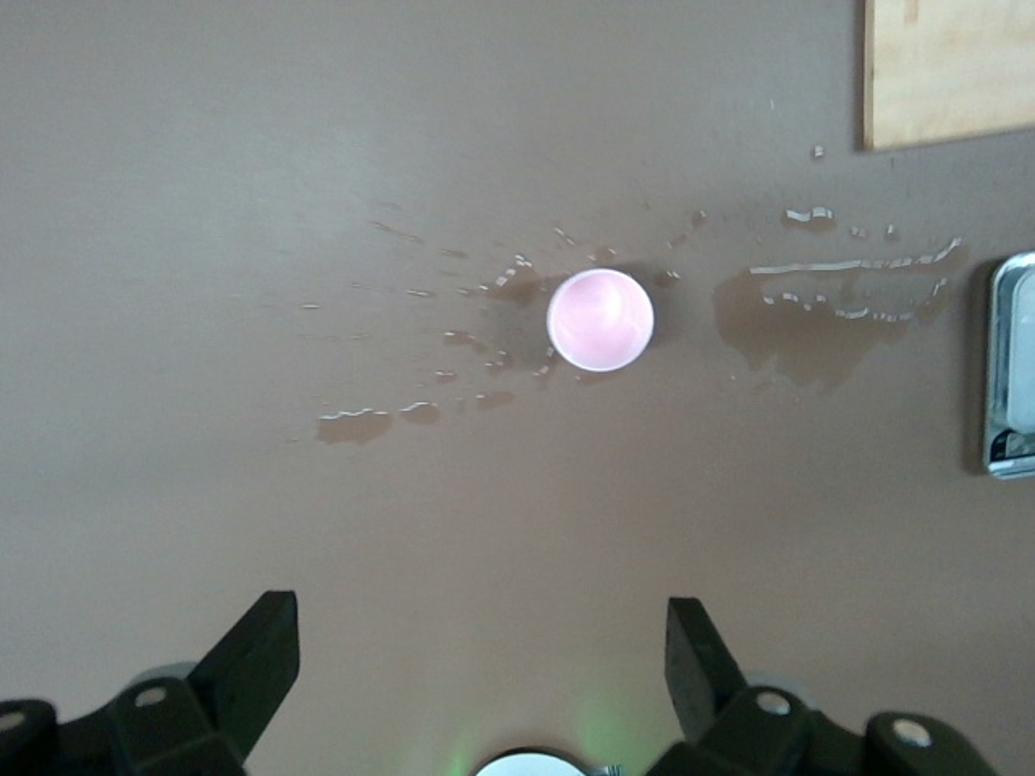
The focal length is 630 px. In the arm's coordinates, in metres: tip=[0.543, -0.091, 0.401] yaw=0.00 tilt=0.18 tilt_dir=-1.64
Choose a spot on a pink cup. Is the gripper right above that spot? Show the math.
Pink cup: pixel (602, 314)
Where the gripper would land: (516, 344)
Error right in the image ≈ 0.068 m
Error up in the image ≈ 0.035 m
Image right, in the arm's axes = (cos(yaw), sin(yaw)) = (cos(0.00), sin(0.00)) = (1.000, 0.000)
Image up, in the arm's axes = (-sin(yaw), cos(yaw)) = (0.000, 1.000)
Move = error right * image right + error up * image up = 0.068 * (1.000, 0.000) + 0.035 * (0.000, 1.000) = (0.068, 0.035) m
Target = tip + move = (0.543, -0.091) + (0.068, 0.035) = (0.611, -0.056) m
Distance to move = sqrt(0.068^2 + 0.035^2) = 0.076 m
Lined up (within 0.02 m)? 0.076 >= 0.02, so no
